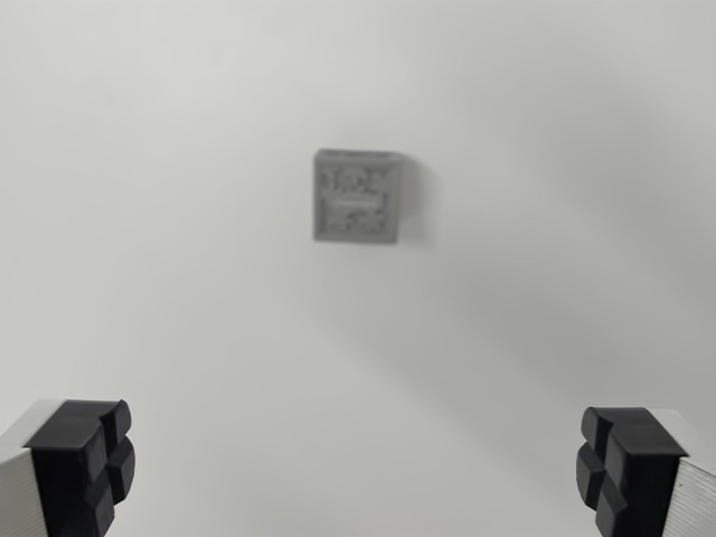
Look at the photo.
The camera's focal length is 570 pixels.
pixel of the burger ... Not found.
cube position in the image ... (357, 197)
